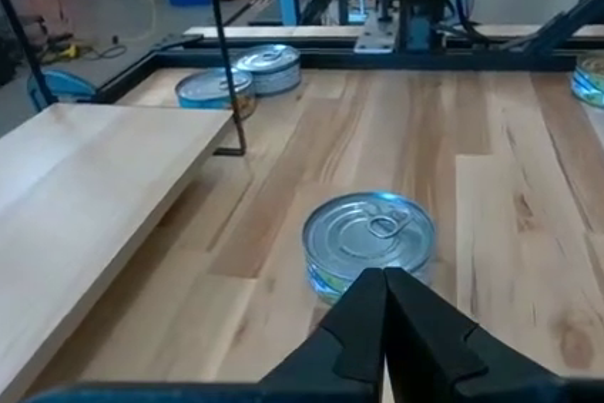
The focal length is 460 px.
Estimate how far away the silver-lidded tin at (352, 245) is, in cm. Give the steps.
Physical size ≈ 8.4 cm
Edge pixels: (305, 255), (433, 229)
Size in the image = √((433 − 305)² + (255 − 229)²) = 131 px
Depth = focal length × physical size / size in the image = 460 × 8.4 / 131 = 29.5 cm
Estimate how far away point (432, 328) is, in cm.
7.4
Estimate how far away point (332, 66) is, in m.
0.609
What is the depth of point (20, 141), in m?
0.407
